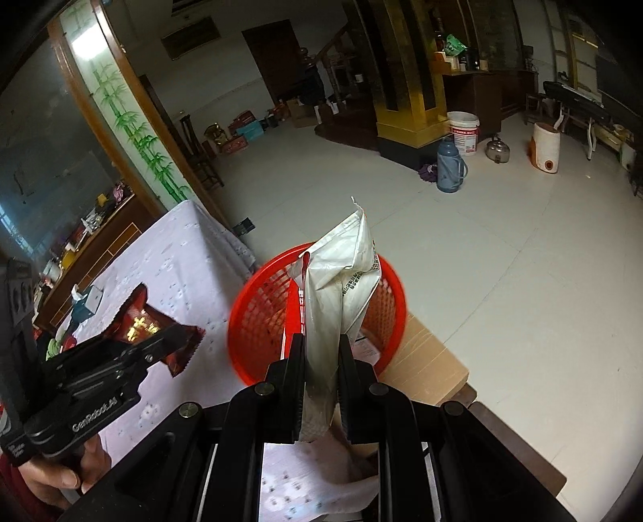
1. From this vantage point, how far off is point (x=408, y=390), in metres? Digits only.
0.336
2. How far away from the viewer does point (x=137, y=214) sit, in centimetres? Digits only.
96.6
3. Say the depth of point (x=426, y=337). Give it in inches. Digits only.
14.8
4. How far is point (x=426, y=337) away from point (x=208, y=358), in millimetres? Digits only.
339
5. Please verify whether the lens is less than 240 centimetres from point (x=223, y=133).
no
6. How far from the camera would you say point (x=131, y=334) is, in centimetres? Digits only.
13.9
